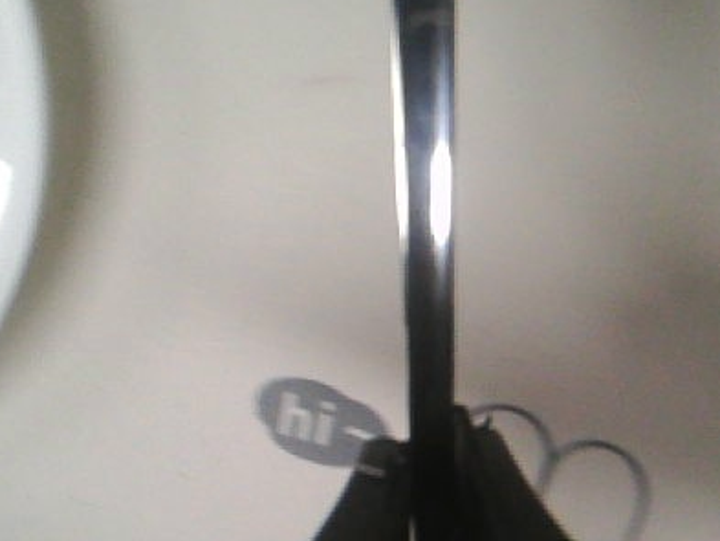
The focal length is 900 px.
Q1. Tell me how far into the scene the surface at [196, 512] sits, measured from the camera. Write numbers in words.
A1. Twenty-one centimetres.

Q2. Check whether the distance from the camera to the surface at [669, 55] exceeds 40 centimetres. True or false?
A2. False.

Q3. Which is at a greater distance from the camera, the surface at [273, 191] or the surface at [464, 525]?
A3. The surface at [273, 191].

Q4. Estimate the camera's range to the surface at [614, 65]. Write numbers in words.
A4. Nineteen centimetres.

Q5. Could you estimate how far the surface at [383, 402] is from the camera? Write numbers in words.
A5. Twenty centimetres.

